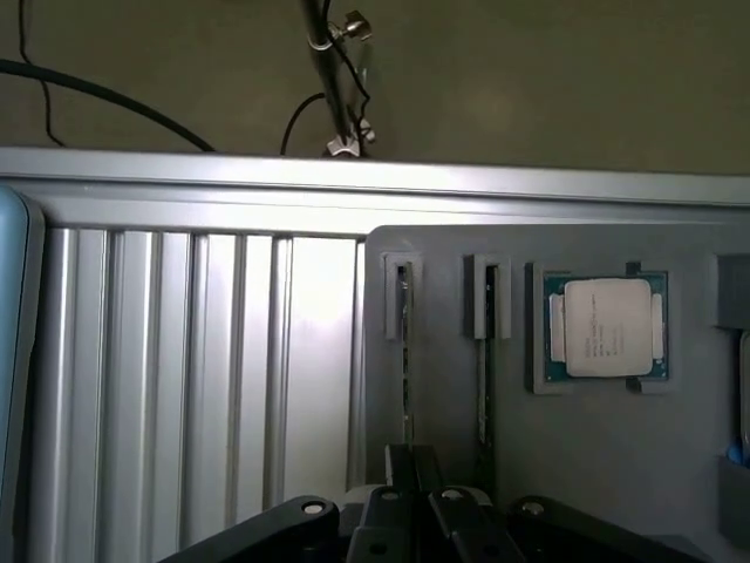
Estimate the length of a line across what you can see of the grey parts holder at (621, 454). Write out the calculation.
Real size ≈ 17.0 cm
Opposite edges: (367, 392), (734, 392)
Size in pixels = 734 - 367 = 367 px
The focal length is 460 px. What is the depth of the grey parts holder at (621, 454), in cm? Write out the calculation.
Distance from the camera = focal length · real size / size in pixels = 460 · 17.0 / 367 = 21.3 cm
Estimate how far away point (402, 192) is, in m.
0.22
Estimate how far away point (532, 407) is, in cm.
21.1
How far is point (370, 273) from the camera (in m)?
0.21
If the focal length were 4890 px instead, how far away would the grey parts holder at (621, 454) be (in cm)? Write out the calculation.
Distance from the camera = focal length · real size / size in pixels = 4890 · 17.0 / 367 = 226.5 cm
